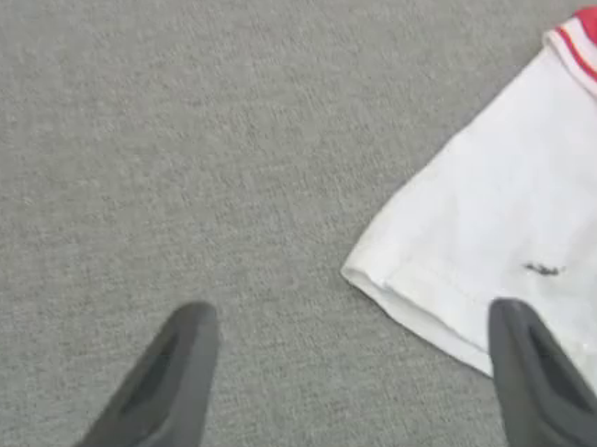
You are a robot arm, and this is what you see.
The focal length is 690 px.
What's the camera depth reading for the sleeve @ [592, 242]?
8.1 in

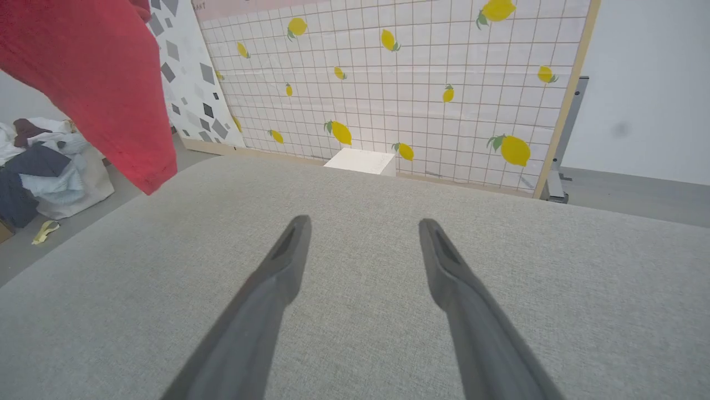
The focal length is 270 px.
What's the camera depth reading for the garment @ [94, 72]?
9.0 in

